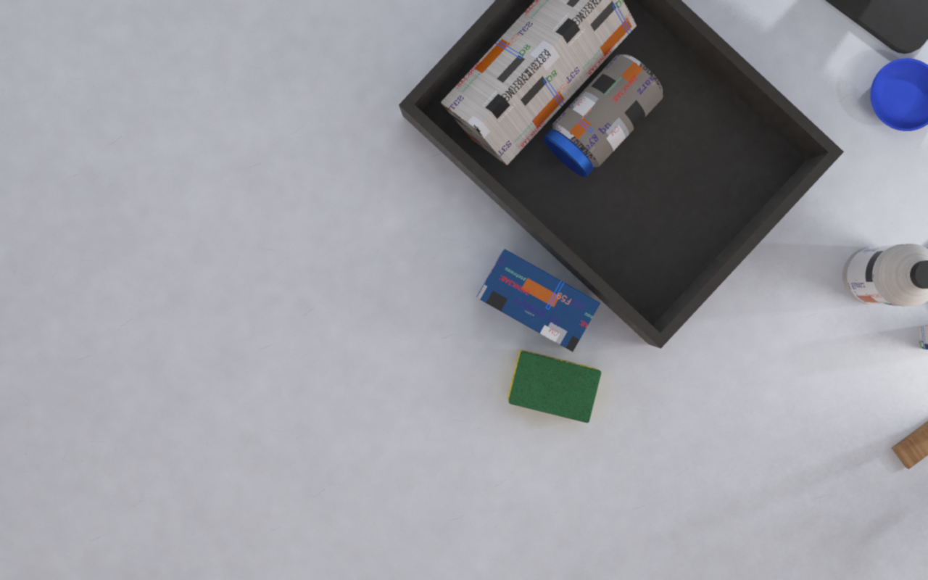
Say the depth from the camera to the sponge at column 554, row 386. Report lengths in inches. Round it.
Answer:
approx. 45 inches
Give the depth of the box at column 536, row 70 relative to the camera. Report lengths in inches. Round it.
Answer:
approx. 43 inches
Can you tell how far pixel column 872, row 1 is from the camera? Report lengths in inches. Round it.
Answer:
approx. 46 inches
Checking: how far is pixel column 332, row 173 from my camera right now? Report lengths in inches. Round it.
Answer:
approx. 47 inches
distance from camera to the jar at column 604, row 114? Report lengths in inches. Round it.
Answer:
approx. 44 inches
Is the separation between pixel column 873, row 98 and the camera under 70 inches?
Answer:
yes
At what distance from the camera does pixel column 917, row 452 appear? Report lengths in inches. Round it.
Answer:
approx. 46 inches
